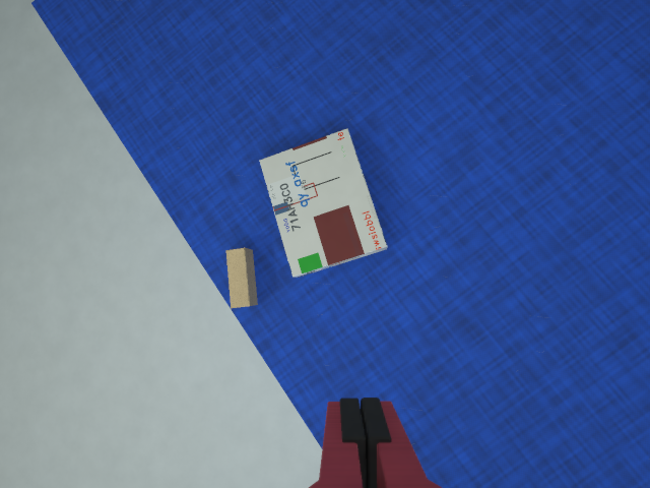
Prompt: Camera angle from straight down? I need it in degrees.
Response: 11°.

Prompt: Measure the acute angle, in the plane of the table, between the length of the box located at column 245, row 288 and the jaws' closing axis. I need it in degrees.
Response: 84°.

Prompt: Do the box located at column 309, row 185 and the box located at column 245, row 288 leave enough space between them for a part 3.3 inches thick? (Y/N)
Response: N.

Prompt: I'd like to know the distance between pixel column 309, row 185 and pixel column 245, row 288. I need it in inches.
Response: 5.3 inches.

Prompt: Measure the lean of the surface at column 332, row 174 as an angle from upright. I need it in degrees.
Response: 90°.

